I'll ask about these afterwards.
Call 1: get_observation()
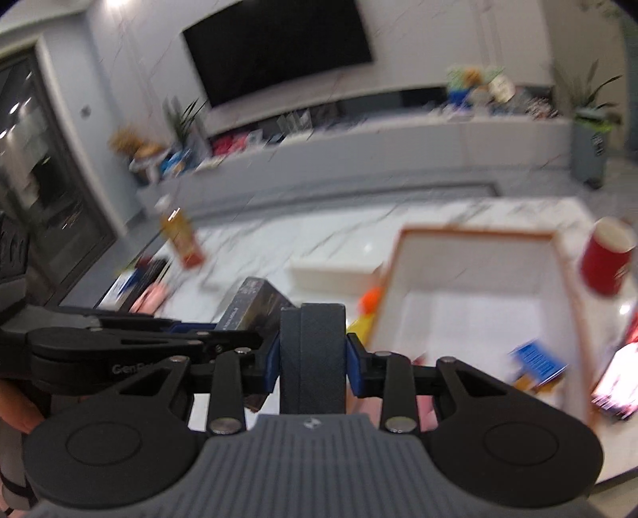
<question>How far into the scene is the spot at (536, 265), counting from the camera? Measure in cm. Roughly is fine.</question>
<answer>The image puts the spot at (536, 265) at a depth of 33 centimeters.</answer>
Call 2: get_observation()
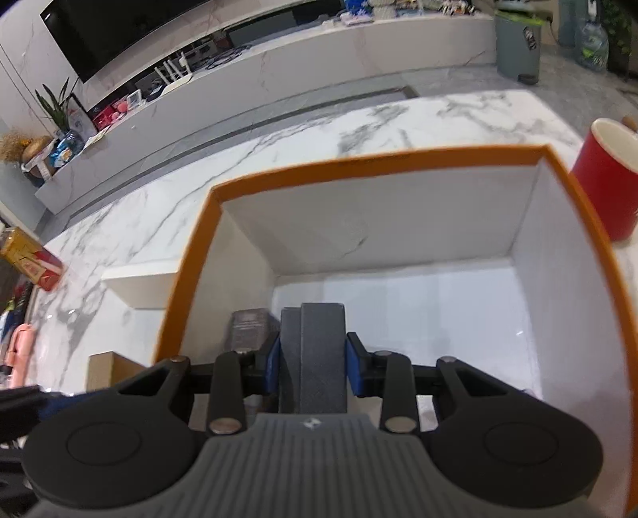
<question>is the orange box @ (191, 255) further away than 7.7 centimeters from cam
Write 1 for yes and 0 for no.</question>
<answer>1</answer>
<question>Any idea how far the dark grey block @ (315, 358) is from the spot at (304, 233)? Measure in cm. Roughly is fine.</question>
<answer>The dark grey block @ (315, 358) and the spot at (304, 233) sit about 11 centimeters from each other.</answer>
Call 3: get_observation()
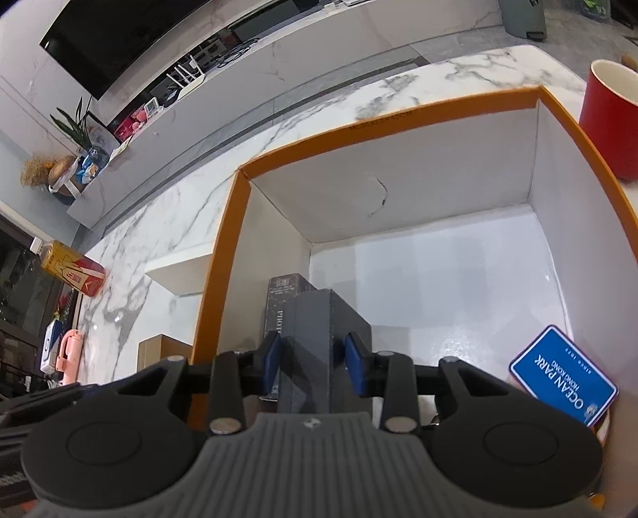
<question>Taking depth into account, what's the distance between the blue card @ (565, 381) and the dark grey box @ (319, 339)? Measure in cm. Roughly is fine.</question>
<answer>Measured in 3D, the distance from the blue card @ (565, 381) to the dark grey box @ (319, 339) is 13 centimeters.</answer>
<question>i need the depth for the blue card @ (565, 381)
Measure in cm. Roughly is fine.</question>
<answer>The distance between the lens and the blue card @ (565, 381) is 11 centimeters.</answer>
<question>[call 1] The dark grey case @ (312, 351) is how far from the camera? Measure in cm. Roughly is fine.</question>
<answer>The depth of the dark grey case @ (312, 351) is 12 centimeters.</answer>
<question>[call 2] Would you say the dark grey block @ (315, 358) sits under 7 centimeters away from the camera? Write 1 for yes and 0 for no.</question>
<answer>0</answer>
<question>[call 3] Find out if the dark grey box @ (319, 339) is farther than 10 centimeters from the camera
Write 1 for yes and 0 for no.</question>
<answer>1</answer>
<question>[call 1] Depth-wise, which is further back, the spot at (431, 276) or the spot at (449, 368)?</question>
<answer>When the spot at (431, 276) and the spot at (449, 368) are compared by camera distance, the farther is the spot at (431, 276).</answer>
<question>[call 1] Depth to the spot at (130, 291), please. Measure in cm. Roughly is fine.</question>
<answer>Seen from the camera, the spot at (130, 291) lies at a depth of 69 centimeters.</answer>
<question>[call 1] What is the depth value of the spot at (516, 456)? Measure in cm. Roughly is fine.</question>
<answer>Looking through the camera, the spot at (516, 456) is about 4 centimeters away.</answer>
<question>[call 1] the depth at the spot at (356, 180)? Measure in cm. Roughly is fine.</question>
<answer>Measured from the camera, the spot at (356, 180) is 191 centimeters away.</answer>
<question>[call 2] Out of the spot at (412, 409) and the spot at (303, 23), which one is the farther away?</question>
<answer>Of the pair the spot at (412, 409) and the spot at (303, 23), the one farther out is the spot at (303, 23).</answer>
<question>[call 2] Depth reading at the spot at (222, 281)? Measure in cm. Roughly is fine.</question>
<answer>The spot at (222, 281) has a depth from the camera of 19 centimeters.</answer>
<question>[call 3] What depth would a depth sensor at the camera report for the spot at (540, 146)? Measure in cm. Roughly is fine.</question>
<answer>The estimated depth of the spot at (540, 146) from the camera is 15 centimeters.</answer>
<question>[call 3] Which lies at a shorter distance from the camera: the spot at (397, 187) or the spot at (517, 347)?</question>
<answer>Out of the spot at (397, 187) and the spot at (517, 347), closest to the camera is the spot at (517, 347).</answer>
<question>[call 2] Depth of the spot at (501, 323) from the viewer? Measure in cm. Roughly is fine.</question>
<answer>Relative to the camera, the spot at (501, 323) sits at a depth of 17 centimeters.</answer>
